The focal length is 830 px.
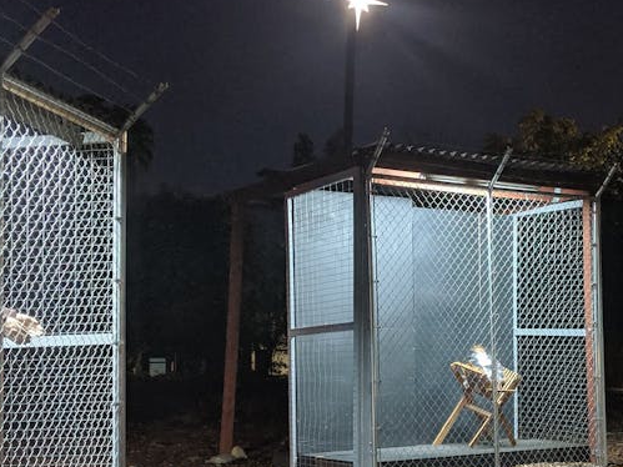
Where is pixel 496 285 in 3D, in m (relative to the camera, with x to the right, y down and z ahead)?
(2.13, 0.59, 9.35)

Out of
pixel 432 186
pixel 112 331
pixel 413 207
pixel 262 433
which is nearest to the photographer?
pixel 112 331

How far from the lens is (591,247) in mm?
8328

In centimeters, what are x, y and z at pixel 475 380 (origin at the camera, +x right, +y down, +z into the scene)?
(168, 150, 828)

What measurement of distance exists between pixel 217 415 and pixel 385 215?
611 centimetres

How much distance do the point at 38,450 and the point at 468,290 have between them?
19.5 feet

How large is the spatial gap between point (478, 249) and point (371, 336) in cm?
275

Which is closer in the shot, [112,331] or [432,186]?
[112,331]

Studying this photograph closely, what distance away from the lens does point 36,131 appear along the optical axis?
5.40 m

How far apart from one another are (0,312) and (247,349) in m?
15.7

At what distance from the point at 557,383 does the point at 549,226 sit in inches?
77.0

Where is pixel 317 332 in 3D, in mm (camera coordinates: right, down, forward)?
(61, 911, 7571)

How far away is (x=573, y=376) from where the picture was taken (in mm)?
9108

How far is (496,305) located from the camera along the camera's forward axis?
942 centimetres

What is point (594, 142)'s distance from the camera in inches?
822

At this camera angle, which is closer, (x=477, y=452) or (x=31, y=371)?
(x=477, y=452)

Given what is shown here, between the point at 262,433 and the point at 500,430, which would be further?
the point at 262,433

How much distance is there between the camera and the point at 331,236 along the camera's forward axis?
8.50m

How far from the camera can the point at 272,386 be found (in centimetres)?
1644

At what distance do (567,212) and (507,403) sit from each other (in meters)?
2.38

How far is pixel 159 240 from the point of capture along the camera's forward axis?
21816 mm

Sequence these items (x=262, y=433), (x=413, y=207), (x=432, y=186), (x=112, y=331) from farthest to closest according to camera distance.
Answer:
(x=262, y=433), (x=413, y=207), (x=432, y=186), (x=112, y=331)

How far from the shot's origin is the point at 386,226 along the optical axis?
8926 mm
